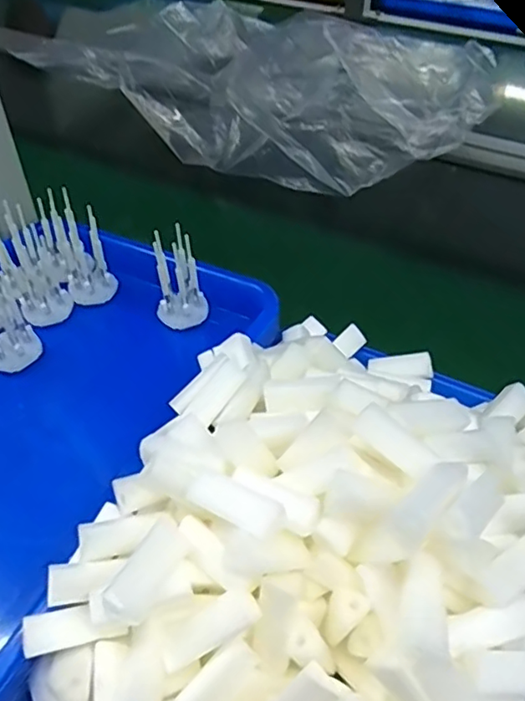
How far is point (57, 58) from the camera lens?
0.784 metres

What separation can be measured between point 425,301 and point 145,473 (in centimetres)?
63.4

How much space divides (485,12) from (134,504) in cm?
129.0

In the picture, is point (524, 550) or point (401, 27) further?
point (401, 27)

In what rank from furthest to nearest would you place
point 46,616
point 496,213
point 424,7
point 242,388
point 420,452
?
point 424,7 → point 496,213 → point 242,388 → point 420,452 → point 46,616

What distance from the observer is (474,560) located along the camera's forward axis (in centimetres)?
25.8

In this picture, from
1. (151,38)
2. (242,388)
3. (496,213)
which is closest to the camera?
(242,388)

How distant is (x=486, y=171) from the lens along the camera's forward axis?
2.490 ft

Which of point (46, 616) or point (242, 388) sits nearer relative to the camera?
point (46, 616)

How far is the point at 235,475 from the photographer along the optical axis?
28.4cm

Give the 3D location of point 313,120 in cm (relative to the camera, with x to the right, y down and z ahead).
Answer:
(7.0, -31.4, 77.8)

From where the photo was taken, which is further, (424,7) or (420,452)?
(424,7)

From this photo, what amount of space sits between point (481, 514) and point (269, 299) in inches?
9.24

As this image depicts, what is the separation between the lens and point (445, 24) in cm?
119.2

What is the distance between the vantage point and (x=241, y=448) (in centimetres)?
30.3

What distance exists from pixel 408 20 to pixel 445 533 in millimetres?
1226

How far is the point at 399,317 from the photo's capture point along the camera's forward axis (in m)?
0.838

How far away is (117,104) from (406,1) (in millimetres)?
683

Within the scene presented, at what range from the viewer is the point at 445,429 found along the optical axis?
1.019 feet

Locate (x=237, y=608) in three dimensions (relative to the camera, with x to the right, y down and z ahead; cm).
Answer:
(-1.1, 11.5, 25.8)

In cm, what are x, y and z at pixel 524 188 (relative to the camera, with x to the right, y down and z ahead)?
(35.0, -21.6, 76.0)

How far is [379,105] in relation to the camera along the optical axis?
709 millimetres

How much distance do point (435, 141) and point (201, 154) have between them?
29.8 centimetres
